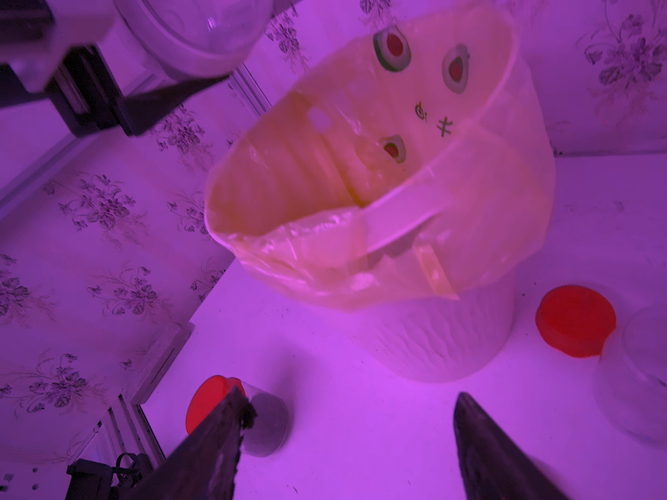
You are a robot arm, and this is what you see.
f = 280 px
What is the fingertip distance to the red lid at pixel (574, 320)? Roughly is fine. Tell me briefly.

The distance from the fingertips to the red lid at pixel (574, 320) is 13 in.

